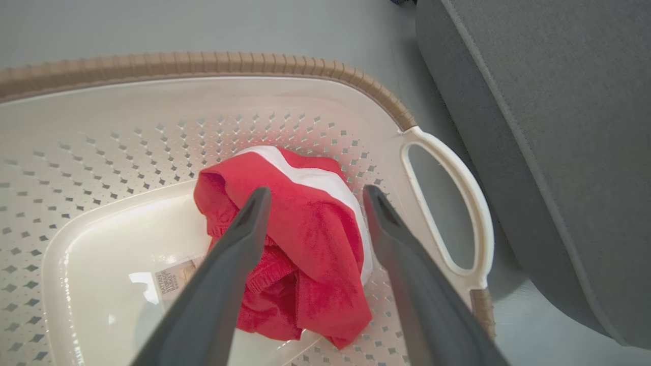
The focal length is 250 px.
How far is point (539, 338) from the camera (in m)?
0.382
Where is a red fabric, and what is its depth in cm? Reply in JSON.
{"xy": [303, 291], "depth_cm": 18.7}
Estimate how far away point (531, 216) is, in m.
0.296
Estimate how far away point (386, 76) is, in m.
0.425
